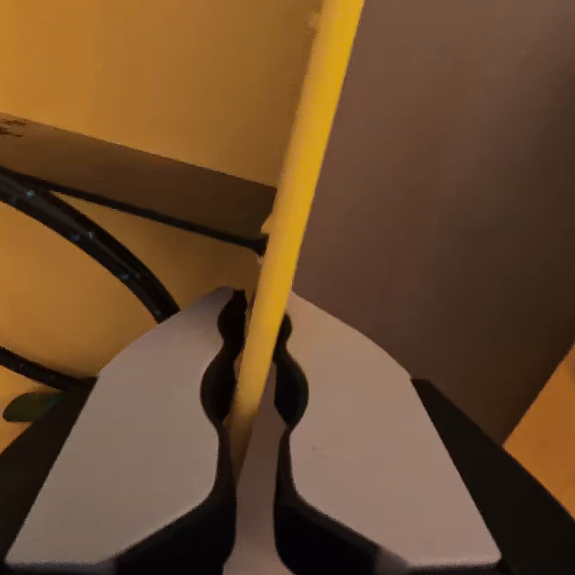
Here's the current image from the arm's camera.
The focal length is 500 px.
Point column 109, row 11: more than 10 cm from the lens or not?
yes
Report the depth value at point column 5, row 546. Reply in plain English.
Somewhere near 6.2 cm.
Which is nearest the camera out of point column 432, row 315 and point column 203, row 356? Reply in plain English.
Point column 203, row 356 is nearer.
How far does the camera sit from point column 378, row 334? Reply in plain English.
The depth is 19.4 cm.
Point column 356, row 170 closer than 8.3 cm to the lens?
no
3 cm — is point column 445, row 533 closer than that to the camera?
no
